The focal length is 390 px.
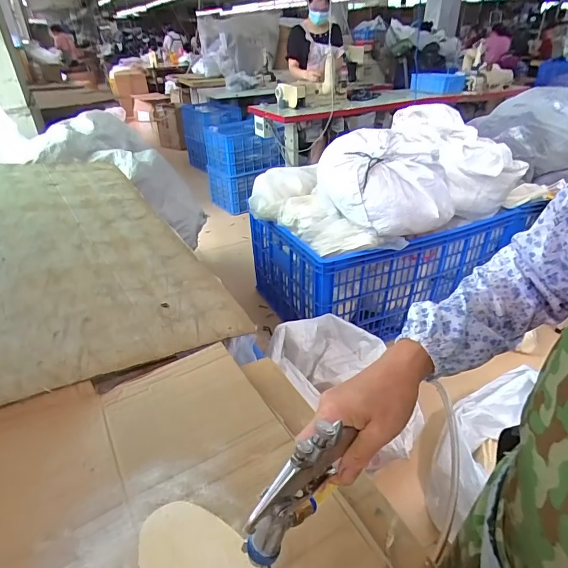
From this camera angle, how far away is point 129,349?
2.056 feet

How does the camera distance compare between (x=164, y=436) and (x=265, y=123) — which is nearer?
(x=164, y=436)

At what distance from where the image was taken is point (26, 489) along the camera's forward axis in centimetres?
44.1

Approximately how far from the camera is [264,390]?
0.59m

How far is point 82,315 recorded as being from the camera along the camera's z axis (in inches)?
25.99

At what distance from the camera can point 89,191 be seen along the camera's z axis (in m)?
1.01

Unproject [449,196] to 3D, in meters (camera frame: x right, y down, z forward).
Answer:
(0.614, -0.326, 1.461)

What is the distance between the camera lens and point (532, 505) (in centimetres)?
26.8

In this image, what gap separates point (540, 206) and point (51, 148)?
1.87m

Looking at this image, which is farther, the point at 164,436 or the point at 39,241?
the point at 39,241

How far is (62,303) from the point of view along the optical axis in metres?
0.67

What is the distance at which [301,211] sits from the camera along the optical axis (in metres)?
1.50

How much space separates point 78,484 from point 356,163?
1250 millimetres

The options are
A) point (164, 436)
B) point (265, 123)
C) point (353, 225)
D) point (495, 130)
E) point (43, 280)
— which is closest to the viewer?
point (164, 436)

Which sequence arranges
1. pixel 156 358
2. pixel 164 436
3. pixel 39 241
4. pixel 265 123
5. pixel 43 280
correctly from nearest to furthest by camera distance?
pixel 164 436 < pixel 156 358 < pixel 43 280 < pixel 39 241 < pixel 265 123

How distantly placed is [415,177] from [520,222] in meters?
0.67

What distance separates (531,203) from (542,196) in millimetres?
50

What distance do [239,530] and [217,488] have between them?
53 mm

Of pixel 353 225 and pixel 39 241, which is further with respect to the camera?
pixel 353 225

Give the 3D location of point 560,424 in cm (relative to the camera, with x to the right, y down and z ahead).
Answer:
(17.1, 8.7, 24.4)

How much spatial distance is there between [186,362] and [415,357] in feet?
1.25

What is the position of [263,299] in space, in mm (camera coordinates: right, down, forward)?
(-104, 81, 1996)

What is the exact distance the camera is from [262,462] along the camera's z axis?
46.1 centimetres
